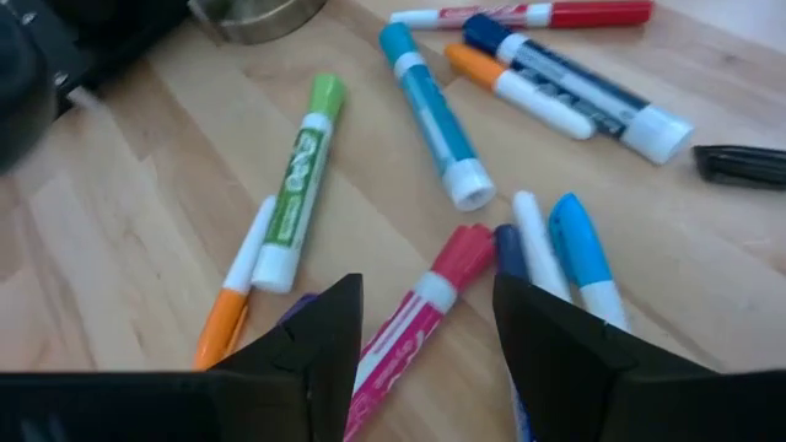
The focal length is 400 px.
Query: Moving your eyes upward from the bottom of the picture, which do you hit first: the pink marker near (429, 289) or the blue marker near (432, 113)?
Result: the pink marker
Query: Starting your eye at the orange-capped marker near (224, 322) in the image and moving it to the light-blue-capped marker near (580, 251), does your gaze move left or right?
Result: right
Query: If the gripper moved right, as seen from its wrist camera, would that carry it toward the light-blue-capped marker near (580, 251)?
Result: yes
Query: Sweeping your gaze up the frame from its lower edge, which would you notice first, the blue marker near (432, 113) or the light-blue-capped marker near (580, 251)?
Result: the light-blue-capped marker
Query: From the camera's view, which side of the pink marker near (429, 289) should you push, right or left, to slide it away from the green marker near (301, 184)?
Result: left
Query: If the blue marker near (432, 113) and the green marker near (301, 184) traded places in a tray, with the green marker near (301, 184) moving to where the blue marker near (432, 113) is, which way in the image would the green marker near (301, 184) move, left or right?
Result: right
